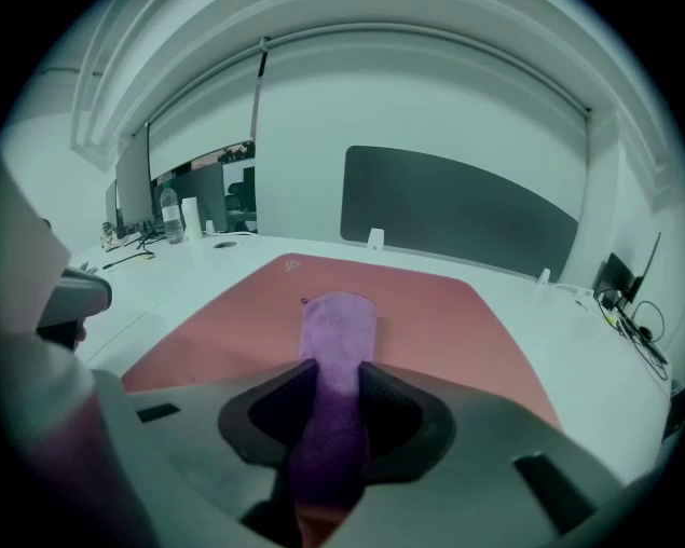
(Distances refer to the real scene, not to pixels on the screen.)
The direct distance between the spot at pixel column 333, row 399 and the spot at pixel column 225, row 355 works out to ten centimetres.
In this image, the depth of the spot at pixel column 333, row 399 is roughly nine centimetres.
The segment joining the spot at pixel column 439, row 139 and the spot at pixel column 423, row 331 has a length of seventy-one centimetres.
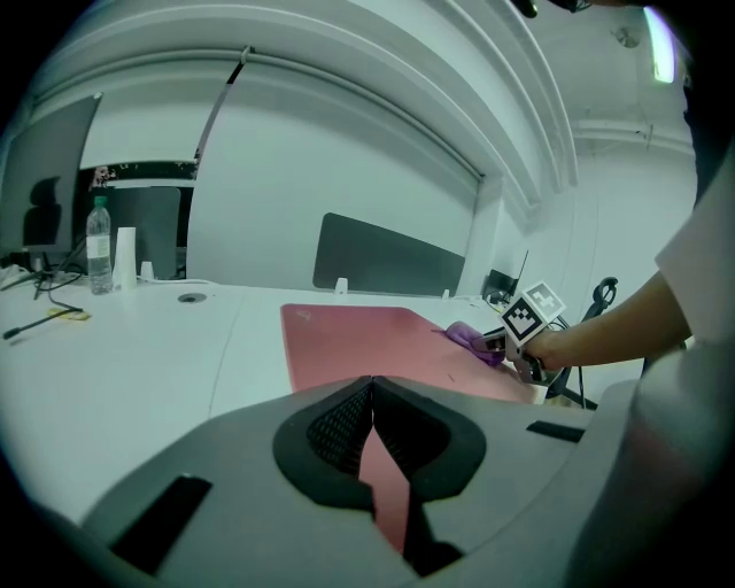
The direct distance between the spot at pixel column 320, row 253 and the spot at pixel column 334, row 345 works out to thirty-two centimetres.
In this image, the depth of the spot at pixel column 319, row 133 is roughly sixty centimetres.
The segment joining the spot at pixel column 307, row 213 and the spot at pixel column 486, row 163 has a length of one hundred thirty-six centimetres.
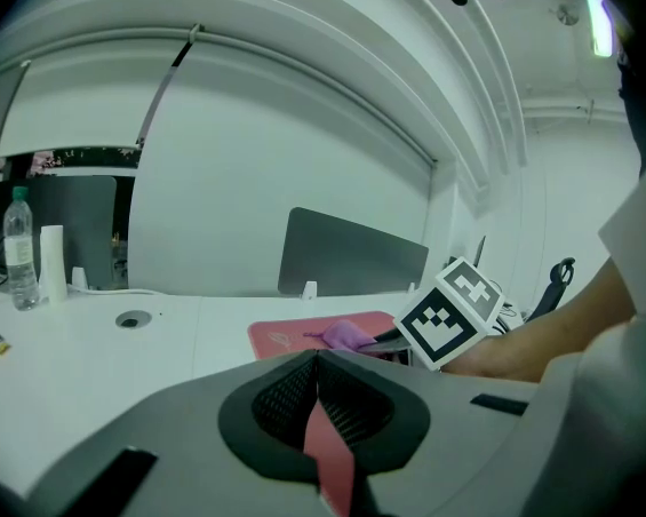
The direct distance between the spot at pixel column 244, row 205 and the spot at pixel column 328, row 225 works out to thirty-five centimetres.
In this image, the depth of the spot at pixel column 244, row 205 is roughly sixty centimetres.
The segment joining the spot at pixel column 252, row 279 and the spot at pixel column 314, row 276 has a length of thirty-one centimetres.
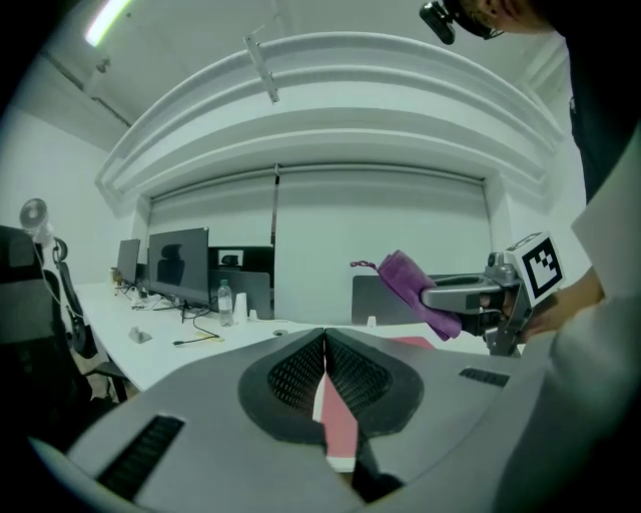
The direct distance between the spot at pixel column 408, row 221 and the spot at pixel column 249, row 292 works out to one hundred six centimetres.
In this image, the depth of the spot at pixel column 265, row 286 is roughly seventy-one centimetres.
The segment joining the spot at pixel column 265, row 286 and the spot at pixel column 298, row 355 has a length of seventy centimetres.
